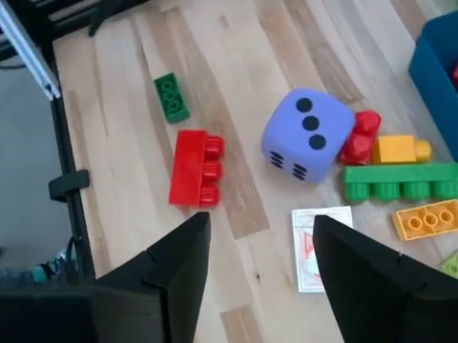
### If the image is turned a quarter turn clockwise, does the green brick @ (166, 84) end up lower or higher than the white card @ (307, 272)?
higher

### In pixel coordinates with the origin at the top-left and y increasing downward, which has the smaller y value: the purple dice @ (310, 124) or the white card @ (307, 272)?
the purple dice

### To line up the gripper with the purple dice @ (310, 124), which way, right or left, should the purple dice @ (310, 124) be moved in the camera's view?
left

### Wiping the photo from its left edge toward its right edge, which gets reached sooner, the green brick @ (166, 84) or the purple dice @ (310, 124)?
the green brick

### Quick one, camera's view: which side of the white card @ (307, 272) is closer to the gripper, left or right?
left

